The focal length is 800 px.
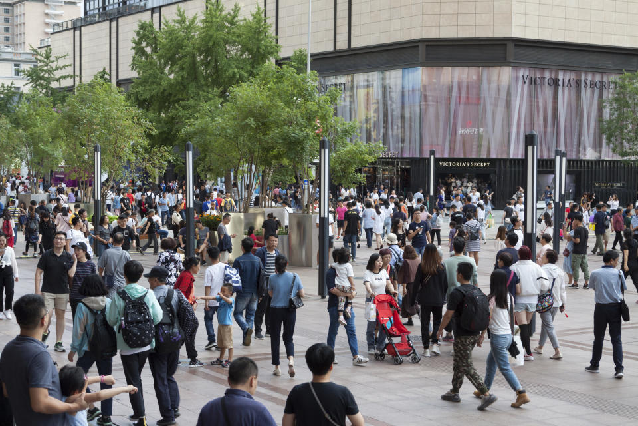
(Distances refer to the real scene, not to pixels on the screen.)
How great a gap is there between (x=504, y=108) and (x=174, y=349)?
4228 cm

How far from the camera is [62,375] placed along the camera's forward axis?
17.0 ft

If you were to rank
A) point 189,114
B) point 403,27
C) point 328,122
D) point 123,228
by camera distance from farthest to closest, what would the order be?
point 403,27 > point 189,114 > point 328,122 > point 123,228

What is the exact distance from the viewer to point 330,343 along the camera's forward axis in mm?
11039

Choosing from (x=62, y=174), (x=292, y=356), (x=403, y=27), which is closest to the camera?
(x=292, y=356)

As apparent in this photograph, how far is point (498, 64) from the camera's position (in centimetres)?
4712

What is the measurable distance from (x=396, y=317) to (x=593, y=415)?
323 cm

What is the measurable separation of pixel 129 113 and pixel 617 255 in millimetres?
24222

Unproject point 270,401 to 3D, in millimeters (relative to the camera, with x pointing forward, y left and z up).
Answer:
(9172, 561, -2164)

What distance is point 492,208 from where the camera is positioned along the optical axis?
47656 mm

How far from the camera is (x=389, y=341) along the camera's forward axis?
11320 millimetres

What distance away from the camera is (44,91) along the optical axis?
66688mm

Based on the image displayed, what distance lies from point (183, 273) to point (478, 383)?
4.06 metres

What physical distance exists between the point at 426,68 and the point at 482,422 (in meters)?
40.9

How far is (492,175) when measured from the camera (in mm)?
48750

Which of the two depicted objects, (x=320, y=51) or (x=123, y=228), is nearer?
(x=123, y=228)

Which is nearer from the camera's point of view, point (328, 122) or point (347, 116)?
point (328, 122)

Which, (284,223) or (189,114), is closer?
(284,223)

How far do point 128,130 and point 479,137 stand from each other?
955 inches

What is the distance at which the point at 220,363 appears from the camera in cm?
1100

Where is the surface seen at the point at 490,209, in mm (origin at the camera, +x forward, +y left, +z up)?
(42094, -9057, 193)

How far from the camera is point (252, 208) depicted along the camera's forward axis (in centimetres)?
2500

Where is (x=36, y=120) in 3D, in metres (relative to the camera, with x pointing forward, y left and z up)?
(46.06, 16.28, 5.35)
